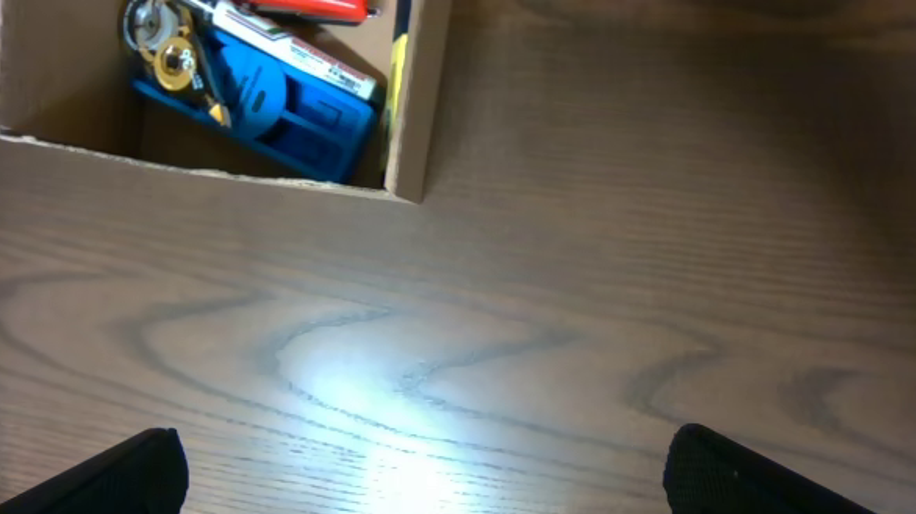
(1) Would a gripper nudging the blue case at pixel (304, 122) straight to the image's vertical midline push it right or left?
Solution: right
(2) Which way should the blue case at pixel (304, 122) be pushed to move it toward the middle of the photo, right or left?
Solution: right
